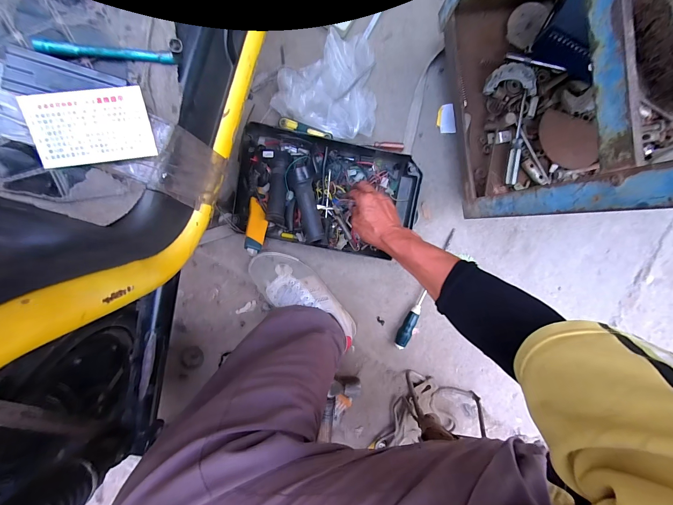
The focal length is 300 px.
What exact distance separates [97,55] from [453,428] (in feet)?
2.843

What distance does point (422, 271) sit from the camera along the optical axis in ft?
1.405

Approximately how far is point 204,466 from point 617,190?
0.436 m

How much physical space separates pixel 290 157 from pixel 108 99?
0.360 meters

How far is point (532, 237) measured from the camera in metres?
0.681

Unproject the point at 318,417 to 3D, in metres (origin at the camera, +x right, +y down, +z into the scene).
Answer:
(-0.022, 0.199, 0.360)

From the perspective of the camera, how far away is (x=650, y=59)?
0.264m

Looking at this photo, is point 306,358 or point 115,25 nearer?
point 115,25

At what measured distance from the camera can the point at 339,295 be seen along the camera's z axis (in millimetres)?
666

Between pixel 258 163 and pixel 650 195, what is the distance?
0.545 m

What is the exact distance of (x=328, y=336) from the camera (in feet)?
1.754

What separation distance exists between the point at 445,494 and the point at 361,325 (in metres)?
0.399

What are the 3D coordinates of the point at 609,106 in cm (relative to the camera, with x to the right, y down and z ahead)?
(25.3, -13.5, 27.7)

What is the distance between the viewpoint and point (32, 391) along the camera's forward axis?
13.17 inches

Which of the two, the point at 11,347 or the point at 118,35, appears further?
the point at 118,35

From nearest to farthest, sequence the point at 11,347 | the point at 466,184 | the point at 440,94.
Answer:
1. the point at 11,347
2. the point at 466,184
3. the point at 440,94

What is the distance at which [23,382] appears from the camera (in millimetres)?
312

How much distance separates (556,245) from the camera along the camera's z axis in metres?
0.684

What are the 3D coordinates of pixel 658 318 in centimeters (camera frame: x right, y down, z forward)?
(76.4, 15.6, 70.7)

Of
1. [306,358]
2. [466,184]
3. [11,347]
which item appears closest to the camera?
[11,347]

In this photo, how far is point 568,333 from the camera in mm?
275

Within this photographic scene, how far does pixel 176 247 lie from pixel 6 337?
0.168 metres

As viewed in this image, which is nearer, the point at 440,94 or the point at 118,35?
the point at 118,35
